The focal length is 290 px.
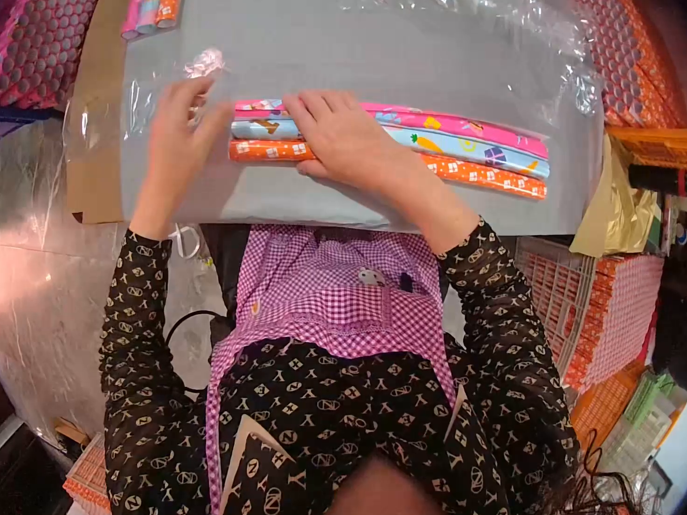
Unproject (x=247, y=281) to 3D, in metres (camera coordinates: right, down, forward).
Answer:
(-0.144, 0.036, 0.419)

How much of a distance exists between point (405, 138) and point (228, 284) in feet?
1.124

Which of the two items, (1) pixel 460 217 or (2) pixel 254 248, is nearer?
(1) pixel 460 217

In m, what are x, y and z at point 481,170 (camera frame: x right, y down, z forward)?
(0.190, -0.117, 0.348)

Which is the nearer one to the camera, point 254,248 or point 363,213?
point 363,213

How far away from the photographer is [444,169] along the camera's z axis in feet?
1.112

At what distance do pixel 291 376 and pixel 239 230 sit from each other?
0.264 metres

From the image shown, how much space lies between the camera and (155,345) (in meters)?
0.270

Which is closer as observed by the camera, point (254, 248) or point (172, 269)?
point (254, 248)

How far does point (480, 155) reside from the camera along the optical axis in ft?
1.119

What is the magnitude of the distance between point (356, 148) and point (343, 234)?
0.274 meters

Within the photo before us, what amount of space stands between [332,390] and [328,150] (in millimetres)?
222

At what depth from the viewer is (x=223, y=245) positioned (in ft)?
1.388

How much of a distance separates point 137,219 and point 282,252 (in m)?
0.238

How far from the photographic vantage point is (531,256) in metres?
0.886

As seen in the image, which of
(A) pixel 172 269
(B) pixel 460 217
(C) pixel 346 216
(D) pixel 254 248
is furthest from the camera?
(A) pixel 172 269

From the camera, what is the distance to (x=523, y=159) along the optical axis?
354 mm

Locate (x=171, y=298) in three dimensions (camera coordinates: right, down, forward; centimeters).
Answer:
(-57.1, 13.9, 83.4)

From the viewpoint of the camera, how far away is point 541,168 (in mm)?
364

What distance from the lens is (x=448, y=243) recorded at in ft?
0.985

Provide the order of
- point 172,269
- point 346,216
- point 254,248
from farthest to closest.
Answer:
point 172,269 > point 254,248 > point 346,216

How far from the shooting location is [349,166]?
27.7 cm

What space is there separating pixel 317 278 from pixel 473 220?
0.228 metres
